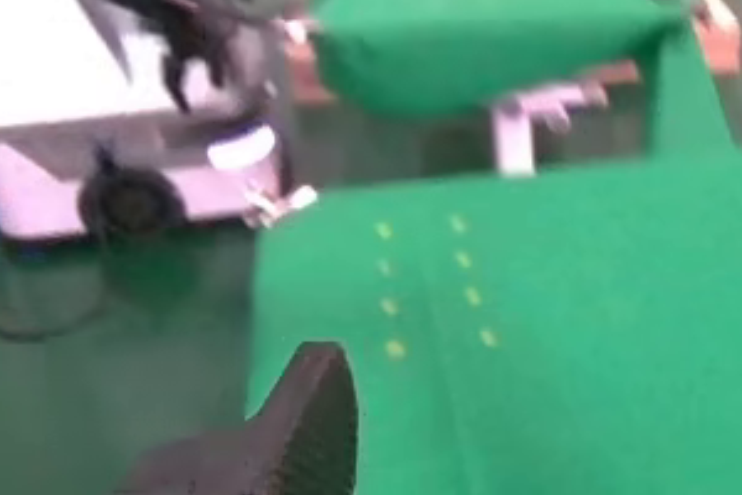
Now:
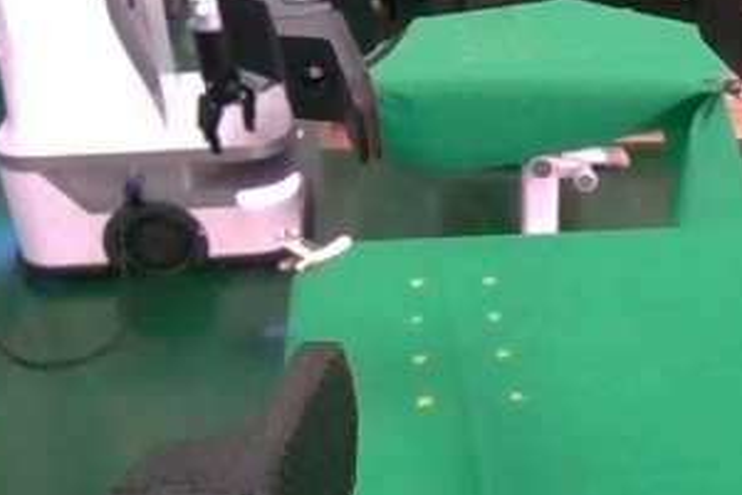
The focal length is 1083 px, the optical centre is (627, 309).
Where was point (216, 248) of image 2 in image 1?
[192, 209]
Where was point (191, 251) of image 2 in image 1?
[168, 213]
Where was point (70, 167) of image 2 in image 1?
[36, 134]
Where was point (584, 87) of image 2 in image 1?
[550, 23]
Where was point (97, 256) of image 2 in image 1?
[73, 223]
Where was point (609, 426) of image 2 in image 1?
[584, 365]
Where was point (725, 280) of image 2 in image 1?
[699, 212]
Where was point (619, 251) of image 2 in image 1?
[589, 185]
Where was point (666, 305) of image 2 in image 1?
[639, 240]
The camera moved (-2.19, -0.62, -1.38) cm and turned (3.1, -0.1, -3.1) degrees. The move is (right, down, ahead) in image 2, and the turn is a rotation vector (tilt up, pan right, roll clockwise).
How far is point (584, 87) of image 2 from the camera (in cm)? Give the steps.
Match in image 1: (550, 23)
Lens distortion: small
With the camera's turn undone = (550, 23) rotated by (-3.1, 0.1, 3.1) degrees = (567, 81)
Disparity in x = 567 - 584 = -17 px
Pixels from centre = 567 - 627 = -60 px
Depth = (focal length · move right - pixels from centre · move ahead) / disparity = (1083 · (-2.19) - (-60) · (-1.38)) / (-17) = (-2371.77 - 82.8) / (-17) = -2454.57 / (-17) = 144.4 cm
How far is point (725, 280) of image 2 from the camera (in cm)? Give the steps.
Match in image 1: (699, 212)
Lens distortion: small
With the camera's turn undone = (699, 212) rotated by (-3.1, 0.1, 3.1) degrees = (704, 275)
Disparity in x = 704 - 725 = -21 px
Pixels from centre = 704 - 627 = 77 px
Depth = (focal length · move right - pixels from centre · move ahead) / disparity = (1083 · (-2.19) - 77 · (-1.38)) / (-21) = (-2371.77 - (-106.26)) / (-21) = -2265.51 / (-21) = 107.9 cm
